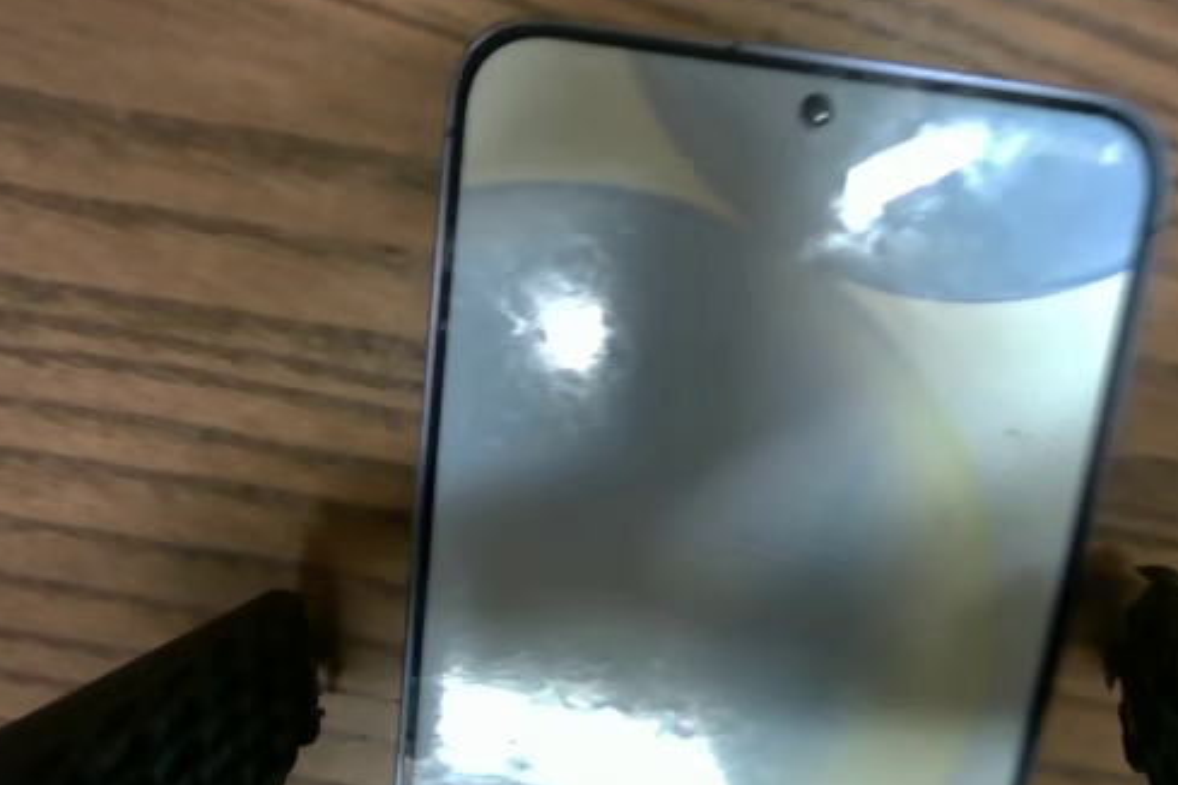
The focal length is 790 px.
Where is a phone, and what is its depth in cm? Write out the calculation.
Pixel: (793, 251)
Edge pixels: (429, 402), (1101, 458)
Size in pixels = √((1101 - 429)² + (458 - 402)²) = 674 px
Actual size ≈ 7.5 cm
Depth = focal length × actual size / size in pixels = 790 × 7.5 / 674 = 8.8 cm
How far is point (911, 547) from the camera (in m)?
0.09
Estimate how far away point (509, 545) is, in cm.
8.8
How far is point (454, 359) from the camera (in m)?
0.08
